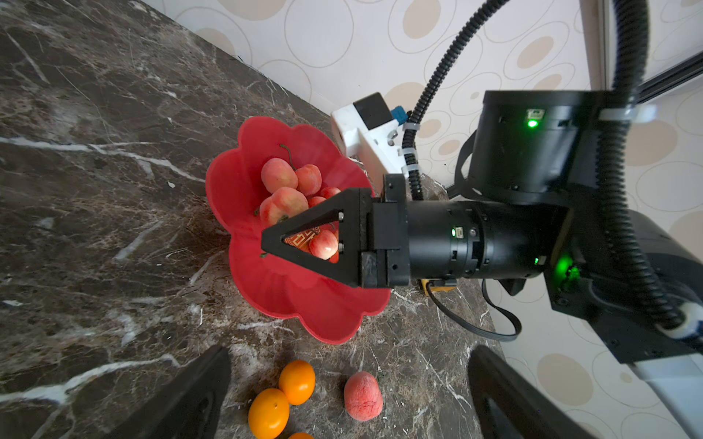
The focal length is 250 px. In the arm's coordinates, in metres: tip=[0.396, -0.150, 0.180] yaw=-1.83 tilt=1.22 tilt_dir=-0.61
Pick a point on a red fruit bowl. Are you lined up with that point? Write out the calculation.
Red fruit bowl: pixel (279, 287)
Where the gripper would land, going straight down: (204, 382)
Gap right in the picture ≈ 0.045 m
Gap up in the picture ≈ 0.081 m
Picture right, in the arm's axes = (cos(yaw), sin(yaw)) = (cos(-1.83), sin(-1.83)) = (-0.256, -0.967)
Picture up, in the arm's axes = (-sin(yaw), cos(yaw)) = (0.967, -0.256)
Move = gap right · picture right + gap up · picture up = 0.045 · (-0.256, -0.967) + 0.081 · (0.967, -0.256) = (0.067, -0.064) m
Goal = tip + move = (0.396, -0.150) + (0.067, -0.064) = (0.463, -0.214) m
Distance to move = √(0.067² + (-0.064)²) = 0.093 m
Lined up (within 0.02 m)? 0.093 ≥ 0.02, so no
